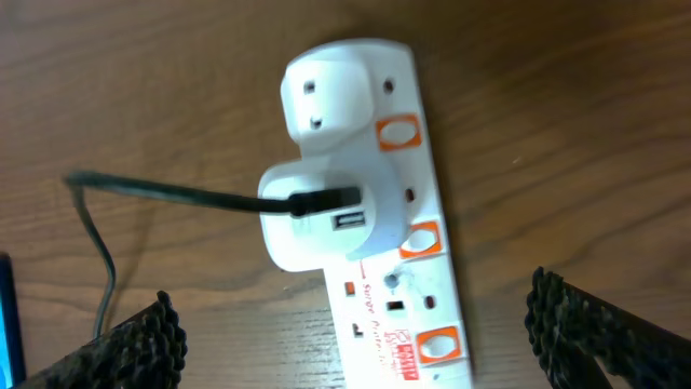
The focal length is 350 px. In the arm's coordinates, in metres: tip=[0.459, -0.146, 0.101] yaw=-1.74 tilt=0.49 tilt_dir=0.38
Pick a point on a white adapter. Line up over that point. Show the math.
White adapter: at (375, 242)
Spot straight below the gripper: (388, 261)
Error right in the image ≈ -0.001 m
Error up in the image ≈ 0.013 m
Image right, in the arm's axes = (cos(yaw), sin(yaw)) = (cos(-1.74), sin(-1.74)) = (-0.168, -0.986)
Image up, in the arm's axes = (-sin(yaw), cos(yaw)) = (0.986, -0.168)
Move = error right × image right + error up × image up = -0.001 × (-0.168, -0.986) + 0.013 × (0.986, -0.168) = (0.013, -0.001) m
Goal = tip + move = (0.459, -0.146) + (0.013, -0.001) = (0.472, -0.147) m
Distance to move = √(0.013² + (-0.001)²) = 0.013 m
Already lined up (within 0.02 m)? 0.013 < 0.02, so yes
